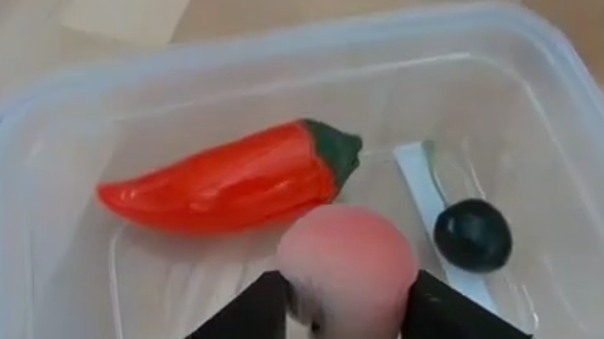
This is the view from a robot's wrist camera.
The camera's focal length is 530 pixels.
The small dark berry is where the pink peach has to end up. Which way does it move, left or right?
right
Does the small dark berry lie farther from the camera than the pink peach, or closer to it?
farther
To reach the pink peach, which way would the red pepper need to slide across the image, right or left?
right
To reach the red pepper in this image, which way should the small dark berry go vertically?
up
